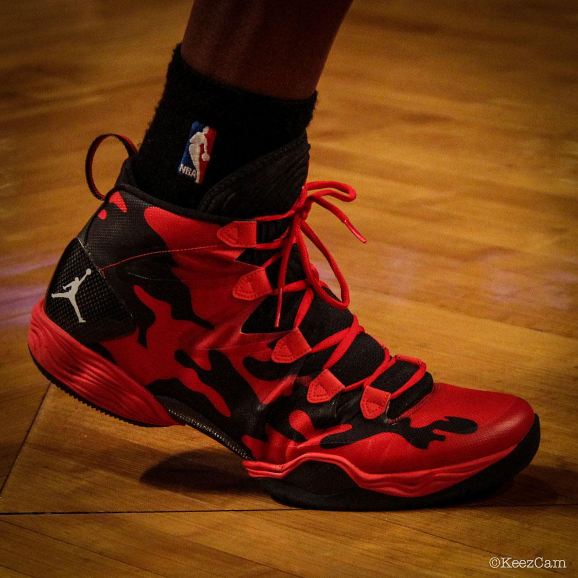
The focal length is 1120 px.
What's the distance to the red and black sneaker from the camera position, in centimeters? Don't use digits.
Answer: seventy-one centimetres
What depth does the camera see the rubber outsole at <346, 490> at, in centimeters? Don't use digits.
Answer: seventy centimetres
Looking at this photo, what's the depth of the point at <356, 382>, in centimeters? Don't use digits.
Answer: seventy-two centimetres
Looking at this photo, what's the depth of the black sock, in centimeters? Don't use digits.
Answer: sixty-six centimetres
depth of the point at <55, 478>
(in centimeters) Don't use digits.
Answer: seventy-three centimetres
Next, the distance between the red and black sneaker at <261, 347> and the rubber outsole at <346, 490>. (in centimeters) Don't use digits.
Answer: ten centimetres
